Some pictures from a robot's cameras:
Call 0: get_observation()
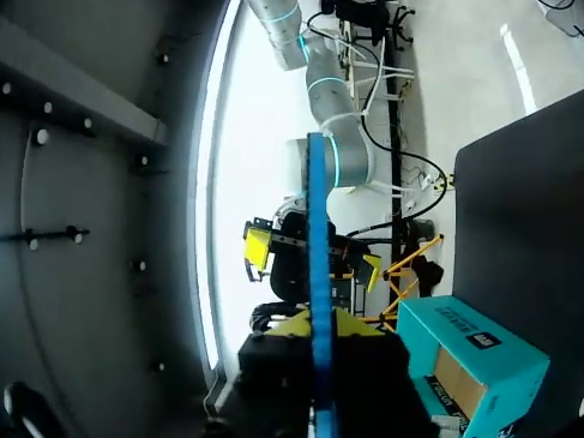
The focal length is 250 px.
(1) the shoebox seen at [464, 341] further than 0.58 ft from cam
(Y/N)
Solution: Y
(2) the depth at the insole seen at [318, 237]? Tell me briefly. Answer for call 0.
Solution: I'd say 0.3 ft.
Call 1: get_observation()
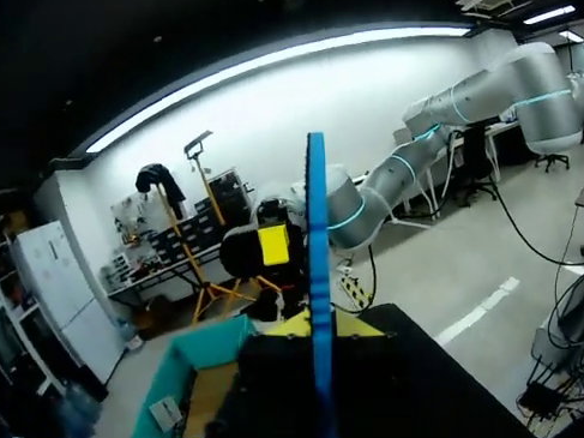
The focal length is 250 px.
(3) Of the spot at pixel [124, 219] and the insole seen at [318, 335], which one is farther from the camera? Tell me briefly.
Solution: I'd go with the spot at pixel [124, 219].
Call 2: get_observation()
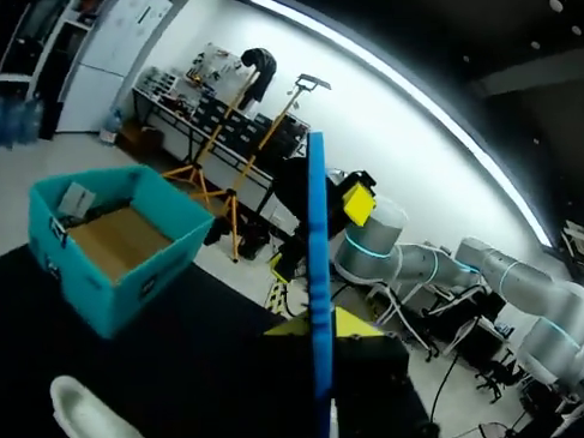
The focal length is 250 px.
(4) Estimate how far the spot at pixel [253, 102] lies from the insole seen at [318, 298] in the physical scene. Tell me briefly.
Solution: About 8.9 ft.
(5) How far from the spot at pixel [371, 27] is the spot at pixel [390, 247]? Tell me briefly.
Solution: 9.9 ft or so.
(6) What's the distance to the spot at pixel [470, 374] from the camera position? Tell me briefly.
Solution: Estimated at 8.8 ft.
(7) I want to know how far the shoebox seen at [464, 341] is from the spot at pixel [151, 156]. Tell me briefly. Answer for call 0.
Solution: About 11.9 ft.
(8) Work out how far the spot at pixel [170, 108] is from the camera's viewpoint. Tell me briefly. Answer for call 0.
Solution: It's about 9.8 ft away.
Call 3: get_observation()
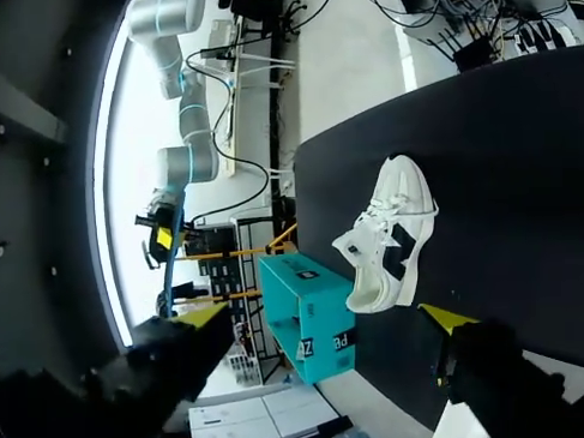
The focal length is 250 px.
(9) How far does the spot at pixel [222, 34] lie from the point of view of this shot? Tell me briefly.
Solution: Close to 9.6 ft.
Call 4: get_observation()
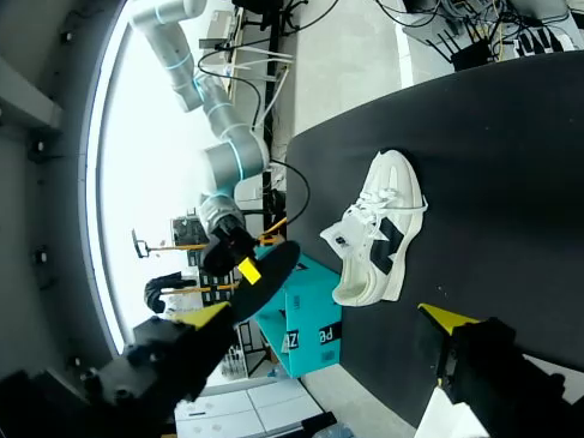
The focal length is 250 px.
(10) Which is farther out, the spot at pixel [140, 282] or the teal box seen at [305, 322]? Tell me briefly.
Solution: the spot at pixel [140, 282]
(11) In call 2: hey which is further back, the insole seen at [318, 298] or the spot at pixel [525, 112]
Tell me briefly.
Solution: The farther one is the spot at pixel [525, 112].
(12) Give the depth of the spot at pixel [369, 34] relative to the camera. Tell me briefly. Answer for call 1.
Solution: Roughly 8.3 ft from the viewpoint.
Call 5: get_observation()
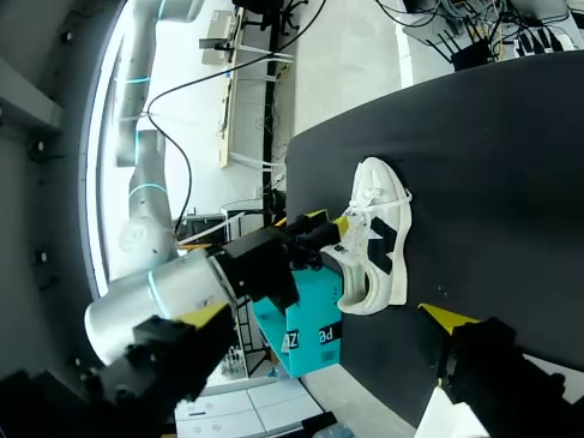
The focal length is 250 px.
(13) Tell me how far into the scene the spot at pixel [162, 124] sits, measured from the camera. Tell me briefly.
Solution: That's 9.2 ft.
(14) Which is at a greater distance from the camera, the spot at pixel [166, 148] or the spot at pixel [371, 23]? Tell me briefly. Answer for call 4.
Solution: The spot at pixel [166, 148], I'd say.
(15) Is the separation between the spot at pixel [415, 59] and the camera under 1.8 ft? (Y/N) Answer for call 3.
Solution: N
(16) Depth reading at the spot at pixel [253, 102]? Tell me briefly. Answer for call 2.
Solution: It's about 8.0 ft away.
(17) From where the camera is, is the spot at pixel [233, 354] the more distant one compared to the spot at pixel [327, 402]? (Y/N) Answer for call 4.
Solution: Y
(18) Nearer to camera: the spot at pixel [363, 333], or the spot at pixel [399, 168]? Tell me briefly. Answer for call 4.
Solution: The nearer one is the spot at pixel [399, 168].
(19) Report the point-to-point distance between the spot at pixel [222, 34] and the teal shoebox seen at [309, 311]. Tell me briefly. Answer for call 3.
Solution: I'd say 12.9 ft.
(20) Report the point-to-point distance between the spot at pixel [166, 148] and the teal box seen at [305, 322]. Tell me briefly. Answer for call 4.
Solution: Estimated: 10.0 ft.
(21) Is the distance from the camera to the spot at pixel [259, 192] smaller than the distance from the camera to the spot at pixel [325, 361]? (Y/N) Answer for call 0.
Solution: N
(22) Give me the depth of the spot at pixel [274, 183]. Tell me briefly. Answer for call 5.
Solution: Somewhere near 11.1 ft.
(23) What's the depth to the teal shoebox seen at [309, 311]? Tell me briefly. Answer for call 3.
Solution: 1.9 ft, roughly.
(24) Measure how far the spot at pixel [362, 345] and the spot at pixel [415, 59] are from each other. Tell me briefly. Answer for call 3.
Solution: The distance is about 4.8 ft.
